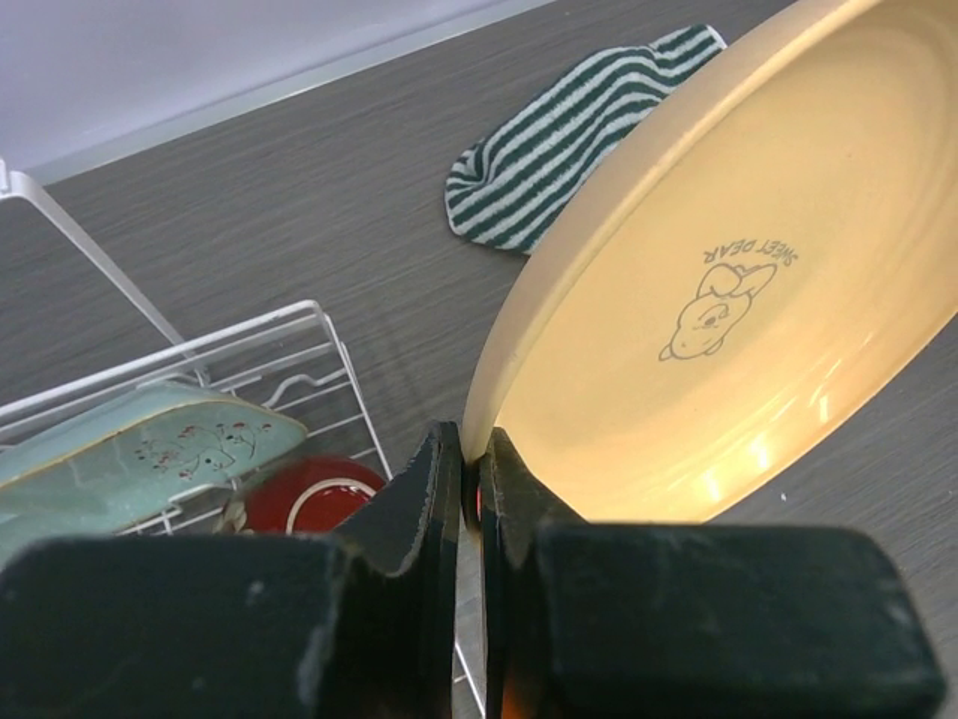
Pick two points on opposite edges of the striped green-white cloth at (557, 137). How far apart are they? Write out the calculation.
Actual size ≈ 21.9 cm
Endpoints: (465, 236), (643, 47)
Apparent size = √((643 − 465)² + (236 − 47)²) = 260 px
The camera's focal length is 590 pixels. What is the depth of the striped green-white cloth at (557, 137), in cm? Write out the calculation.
Distance from the camera = focal length × actual size ÷ apparent size = 590 × 21.9 ÷ 260 = 49.7 cm
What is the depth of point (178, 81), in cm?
52.3
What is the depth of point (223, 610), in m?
0.031
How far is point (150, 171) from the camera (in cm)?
51.8
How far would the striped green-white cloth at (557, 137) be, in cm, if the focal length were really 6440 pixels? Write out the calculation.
Distance from the camera = focal length × actual size ÷ apparent size = 6440 × 21.9 ÷ 260 = 542.4 cm
